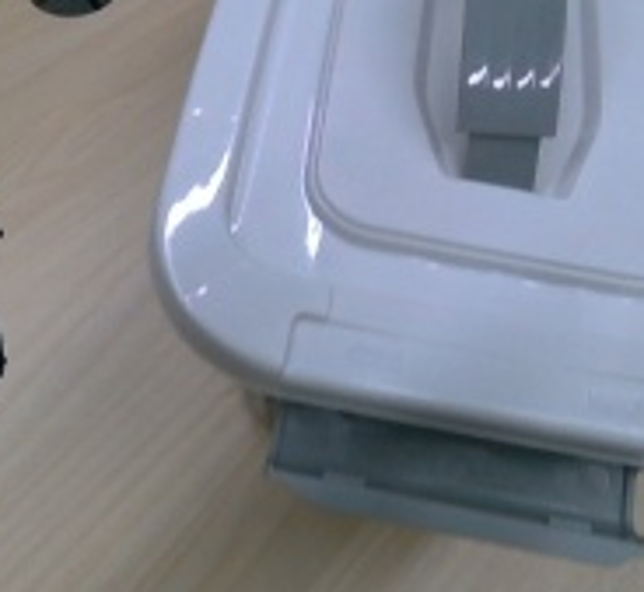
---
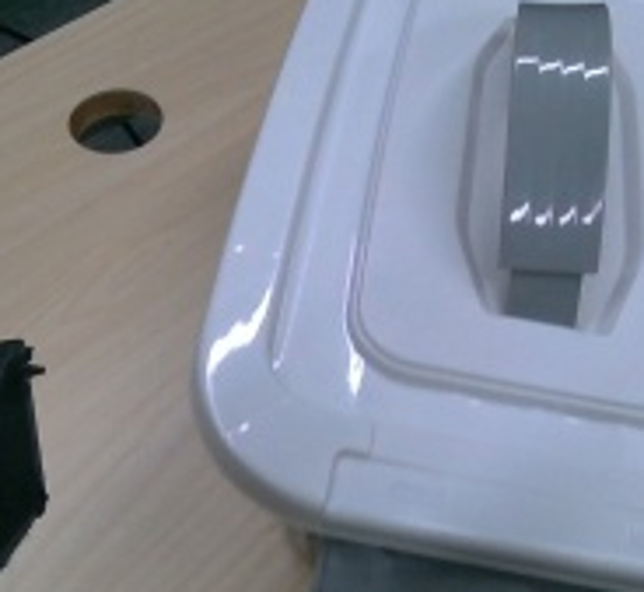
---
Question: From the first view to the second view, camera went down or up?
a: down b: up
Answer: b: up

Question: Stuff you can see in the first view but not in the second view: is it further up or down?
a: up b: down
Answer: b: down

